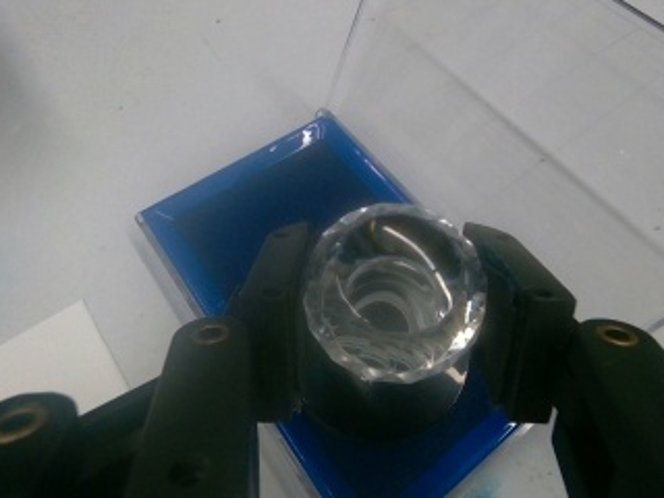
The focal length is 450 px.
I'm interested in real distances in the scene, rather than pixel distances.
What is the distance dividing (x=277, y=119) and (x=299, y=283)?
0.14 m

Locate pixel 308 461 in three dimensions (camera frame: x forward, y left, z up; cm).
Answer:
(12.5, 0.7, -5.9)

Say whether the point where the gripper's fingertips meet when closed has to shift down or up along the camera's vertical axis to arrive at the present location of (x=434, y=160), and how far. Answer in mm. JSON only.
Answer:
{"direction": "up", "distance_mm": 45}

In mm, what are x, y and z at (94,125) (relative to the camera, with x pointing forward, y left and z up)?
(205, 106, 55)

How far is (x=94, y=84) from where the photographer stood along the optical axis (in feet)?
0.72

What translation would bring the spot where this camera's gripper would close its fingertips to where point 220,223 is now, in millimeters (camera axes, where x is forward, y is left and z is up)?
(52, 53, 16)

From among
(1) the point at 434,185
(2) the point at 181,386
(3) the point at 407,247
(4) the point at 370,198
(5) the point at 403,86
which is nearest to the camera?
(2) the point at 181,386

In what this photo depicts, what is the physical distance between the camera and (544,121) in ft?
0.68

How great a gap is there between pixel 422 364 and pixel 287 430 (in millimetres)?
67

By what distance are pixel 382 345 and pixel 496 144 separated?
0.498 ft

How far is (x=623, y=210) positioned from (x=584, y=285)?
4.3 centimetres

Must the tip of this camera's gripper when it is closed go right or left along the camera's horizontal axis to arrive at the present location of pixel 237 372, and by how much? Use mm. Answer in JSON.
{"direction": "left", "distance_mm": 27}

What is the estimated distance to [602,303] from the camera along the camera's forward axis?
0.536ft

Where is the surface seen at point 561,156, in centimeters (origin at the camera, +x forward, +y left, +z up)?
(19.7, -10.3, 4.1)

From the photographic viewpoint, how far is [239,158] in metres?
0.20

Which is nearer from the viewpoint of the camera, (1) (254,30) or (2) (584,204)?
(2) (584,204)

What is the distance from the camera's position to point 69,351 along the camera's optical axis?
6.15 inches

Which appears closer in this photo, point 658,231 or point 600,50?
point 658,231

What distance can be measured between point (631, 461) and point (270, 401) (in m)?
0.05

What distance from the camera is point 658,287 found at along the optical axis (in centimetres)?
16.7

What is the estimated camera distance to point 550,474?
136 mm

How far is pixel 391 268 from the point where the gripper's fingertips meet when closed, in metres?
0.02

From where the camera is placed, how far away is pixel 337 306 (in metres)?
0.08

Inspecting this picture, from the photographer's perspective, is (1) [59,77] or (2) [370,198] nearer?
(2) [370,198]

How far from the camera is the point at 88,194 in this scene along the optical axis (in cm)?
18.8

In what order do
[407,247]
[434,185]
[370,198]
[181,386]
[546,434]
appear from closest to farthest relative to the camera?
[181,386]
[407,247]
[546,434]
[370,198]
[434,185]

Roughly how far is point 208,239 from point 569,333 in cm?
12.2
